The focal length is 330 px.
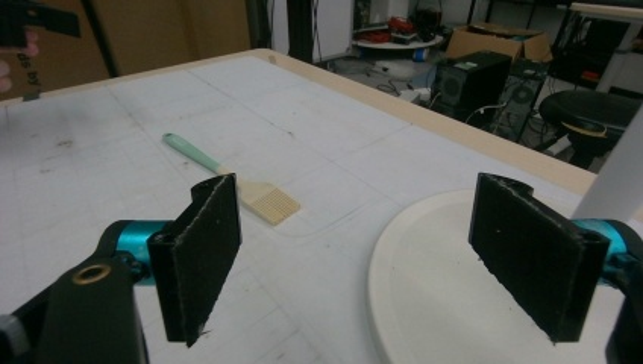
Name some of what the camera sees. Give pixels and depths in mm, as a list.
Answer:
- brush (263,200): 275 mm

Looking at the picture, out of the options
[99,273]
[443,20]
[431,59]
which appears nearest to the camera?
[99,273]

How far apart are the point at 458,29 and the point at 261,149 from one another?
257.1 centimetres

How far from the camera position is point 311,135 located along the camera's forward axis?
37.6 cm

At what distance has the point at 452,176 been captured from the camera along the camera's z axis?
0.306 meters

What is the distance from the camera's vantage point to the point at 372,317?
184 millimetres

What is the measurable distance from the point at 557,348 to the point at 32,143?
0.508m

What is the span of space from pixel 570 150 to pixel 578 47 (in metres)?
1.820

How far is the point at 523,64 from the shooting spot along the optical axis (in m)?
1.582

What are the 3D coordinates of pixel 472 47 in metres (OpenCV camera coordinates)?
(1.073, -0.948, 2.325)

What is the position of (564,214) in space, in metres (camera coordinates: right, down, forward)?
(0.178, 0.024, 0.239)

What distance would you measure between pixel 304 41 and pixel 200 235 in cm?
139.1

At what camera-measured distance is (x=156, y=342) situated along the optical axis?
18.4 cm

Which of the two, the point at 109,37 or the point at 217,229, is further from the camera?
the point at 109,37

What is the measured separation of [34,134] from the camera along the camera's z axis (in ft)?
1.278

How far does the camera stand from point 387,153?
0.340 m

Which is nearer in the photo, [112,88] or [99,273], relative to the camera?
[99,273]

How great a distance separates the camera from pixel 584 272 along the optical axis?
6.2 centimetres
